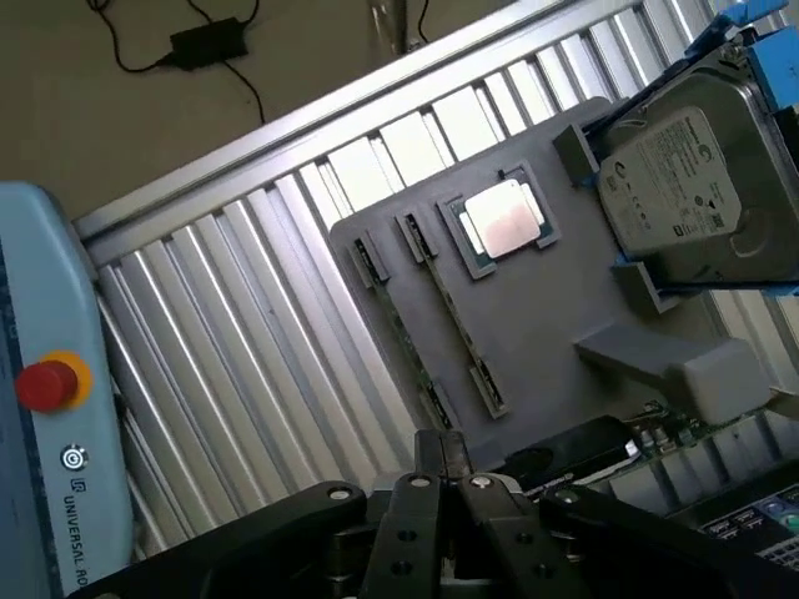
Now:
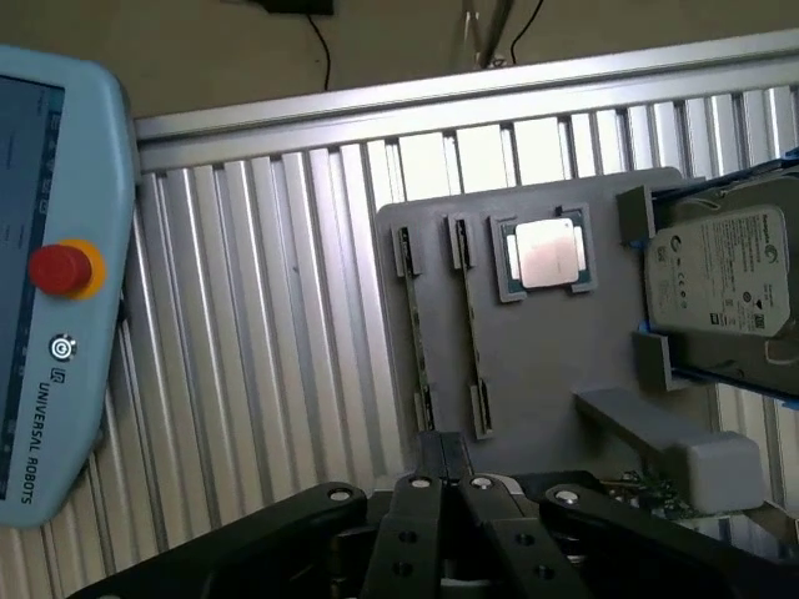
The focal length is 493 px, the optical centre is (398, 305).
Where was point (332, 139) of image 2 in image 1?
[265, 177]
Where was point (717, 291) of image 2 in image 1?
[671, 203]
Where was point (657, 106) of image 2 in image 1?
[564, 43]
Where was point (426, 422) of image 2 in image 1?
[439, 417]
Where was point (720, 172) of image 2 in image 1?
[646, 85]
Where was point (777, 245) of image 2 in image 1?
[707, 143]
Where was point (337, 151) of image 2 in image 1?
[273, 187]
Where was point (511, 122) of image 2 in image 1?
[429, 105]
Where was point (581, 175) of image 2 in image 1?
[512, 133]
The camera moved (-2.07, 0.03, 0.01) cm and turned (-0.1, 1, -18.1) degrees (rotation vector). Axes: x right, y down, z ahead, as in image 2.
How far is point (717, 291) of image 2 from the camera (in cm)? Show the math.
Same point in image 1: (671, 203)
Lens distortion: small
With the camera's turn undone = (671, 203) rotated by (0.1, -1, 18.1) degrees = (678, 291)
Parallax in x = 678 - 717 = -39 px
Pixels from centre = 678 - 398 = 280 px
Depth = (focal length * move right - pixels from centre * move ahead) / parallax = (493 * (-2.07) - 280 * 0.01) / (-39) = (-1020.51 - 2.8) / (-39) = -1023.31 / (-39) = 26.2 cm
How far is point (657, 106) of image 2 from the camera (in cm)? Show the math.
Same point in image 1: (564, 43)
Lens distortion: small
With the camera's turn undone = (564, 43) rotated by (0.1, -1, 18.1) degrees = (627, 107)
Parallax in x = 627 - 657 = -30 px
Pixels from centre = 627 - 398 = 229 px
Depth = (focal length * move right - pixels from centre * move ahead) / parallax = (493 * (-2.07) - 229 * 0.01) / (-30) = (-1020.51 - 2.29) / (-30) = -1022.8 / (-30) = 34.1 cm
